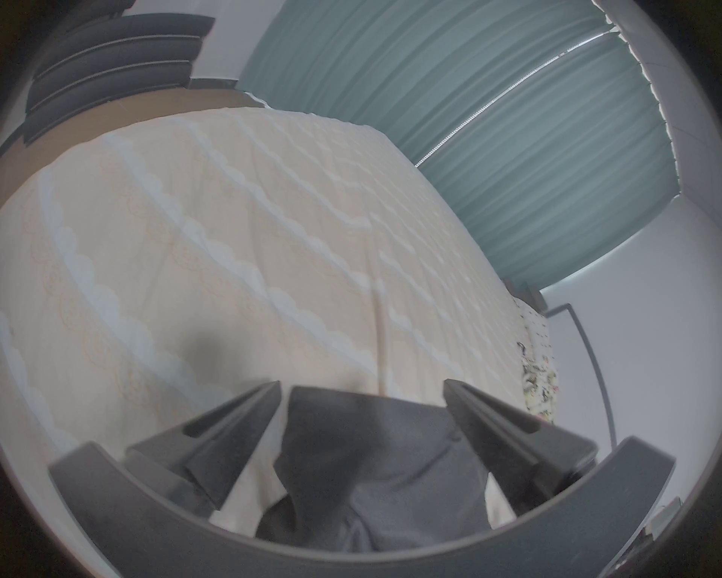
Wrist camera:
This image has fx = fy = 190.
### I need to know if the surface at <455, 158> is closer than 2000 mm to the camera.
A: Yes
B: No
A

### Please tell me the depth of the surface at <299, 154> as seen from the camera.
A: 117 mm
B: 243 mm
B

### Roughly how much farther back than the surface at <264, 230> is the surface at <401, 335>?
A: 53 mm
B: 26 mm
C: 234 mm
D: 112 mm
A

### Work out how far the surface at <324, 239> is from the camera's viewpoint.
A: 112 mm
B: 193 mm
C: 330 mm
B

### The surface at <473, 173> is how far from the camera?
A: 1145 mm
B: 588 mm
A

